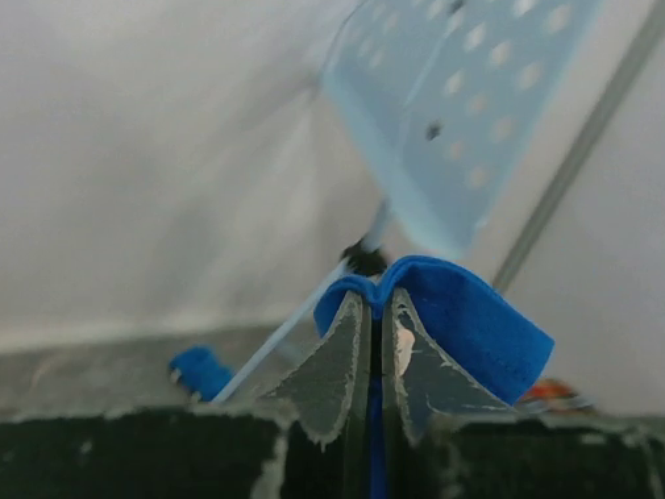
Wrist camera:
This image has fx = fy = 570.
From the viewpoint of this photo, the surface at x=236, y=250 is 88.8 centimeters away.
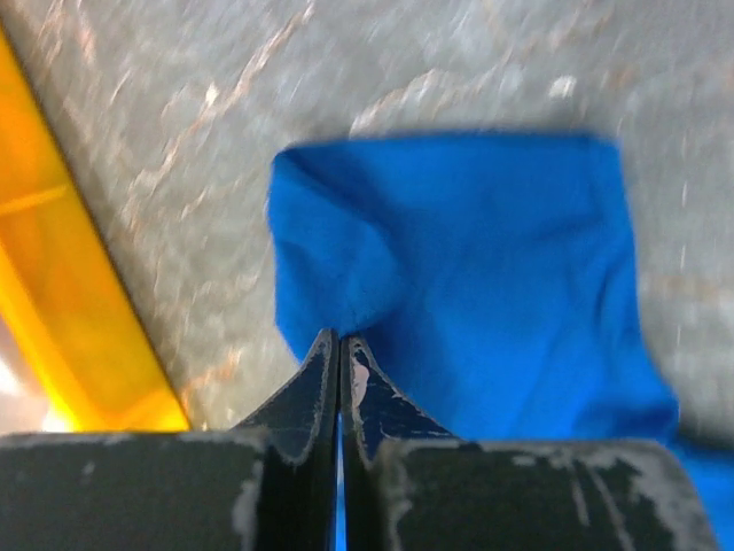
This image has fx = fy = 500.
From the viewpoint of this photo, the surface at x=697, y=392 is 13.6 centimeters away.
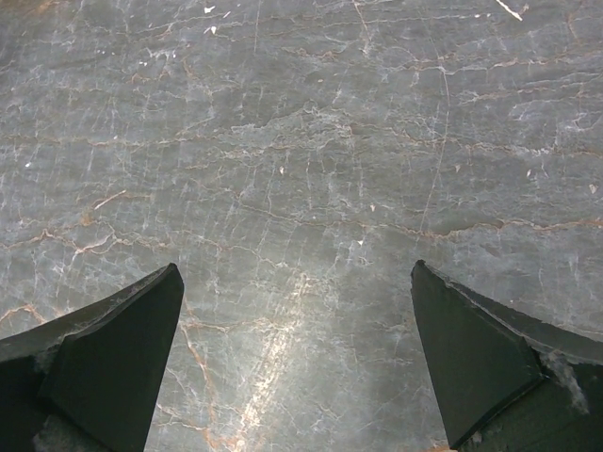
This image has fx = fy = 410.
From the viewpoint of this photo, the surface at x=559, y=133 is 23.8 centimeters away.
